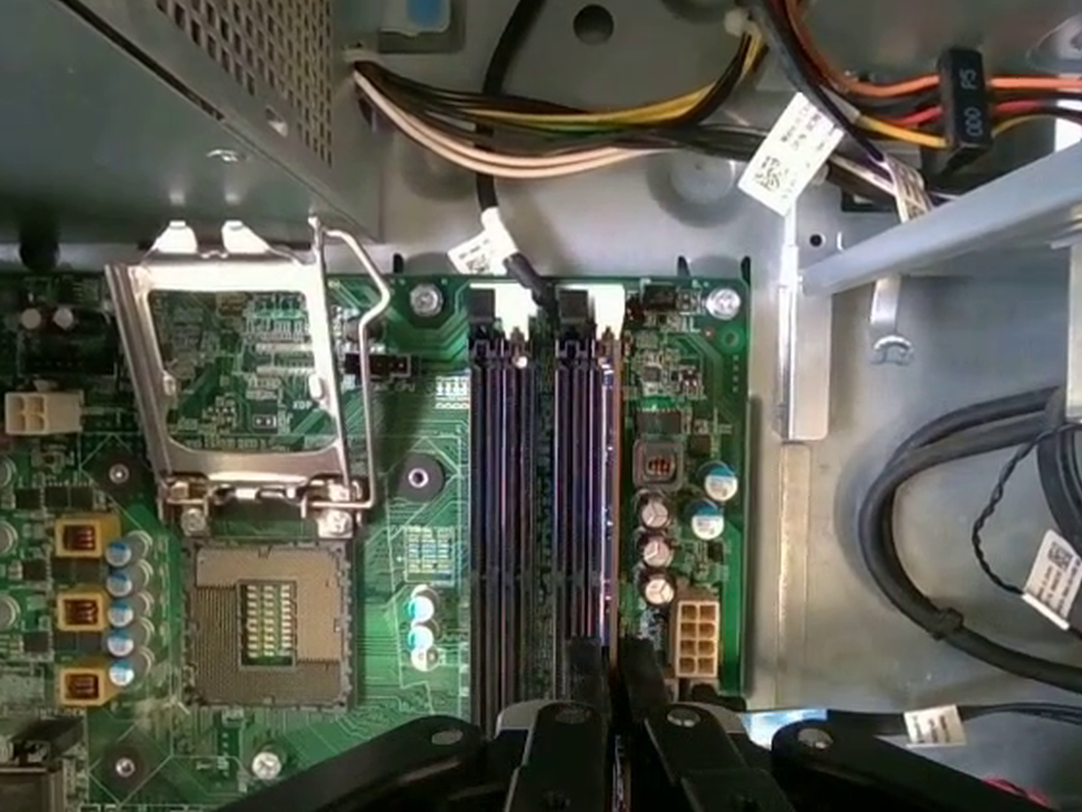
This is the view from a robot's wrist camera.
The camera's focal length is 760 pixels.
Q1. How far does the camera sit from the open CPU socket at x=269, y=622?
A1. I'd say 18.9 cm.

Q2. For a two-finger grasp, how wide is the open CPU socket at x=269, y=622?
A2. I'd estimate 4.0 cm.

